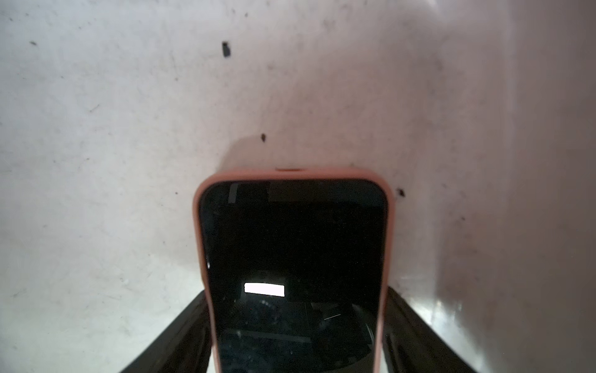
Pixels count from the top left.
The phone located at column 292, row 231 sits 3.8 cm from the gripper's fingertips.
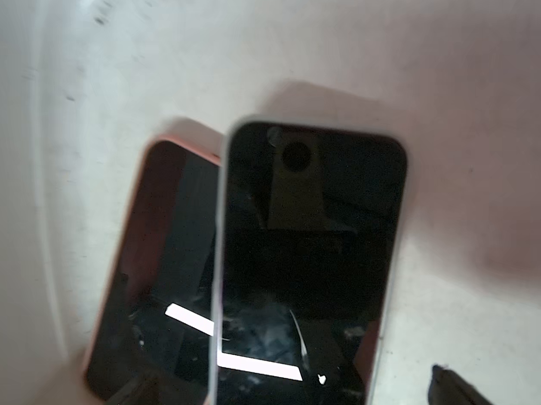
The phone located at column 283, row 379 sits 4.9 cm from the gripper's fingertips.
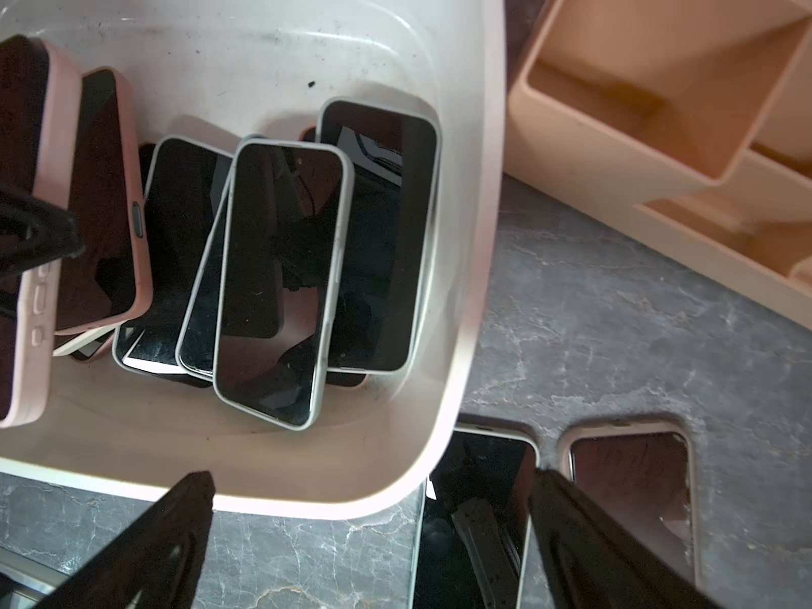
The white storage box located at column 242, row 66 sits 25.7 cm from the gripper's fingertips.
